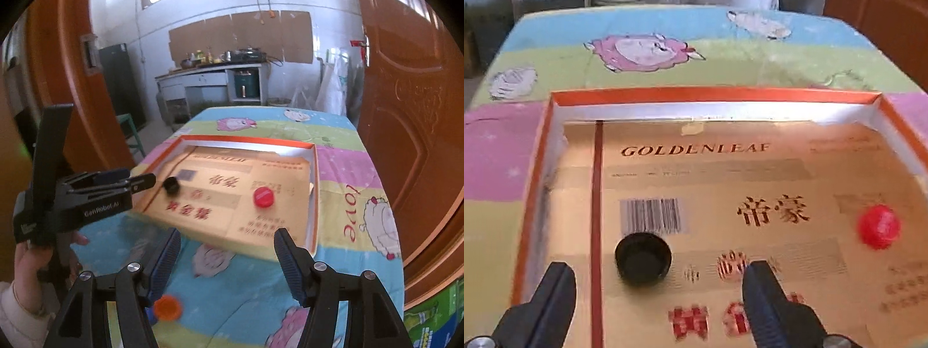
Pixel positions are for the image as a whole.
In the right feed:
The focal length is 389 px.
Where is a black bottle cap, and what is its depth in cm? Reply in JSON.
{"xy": [642, 259], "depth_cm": 20.1}
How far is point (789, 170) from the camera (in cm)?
27.2
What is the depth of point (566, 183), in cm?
25.7
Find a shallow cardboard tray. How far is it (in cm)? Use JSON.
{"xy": [540, 171], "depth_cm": 23.9}
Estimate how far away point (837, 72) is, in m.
0.424
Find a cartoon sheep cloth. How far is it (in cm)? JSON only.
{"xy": [641, 51], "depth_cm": 43.1}
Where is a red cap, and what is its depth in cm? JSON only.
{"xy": [878, 226], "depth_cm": 21.9}
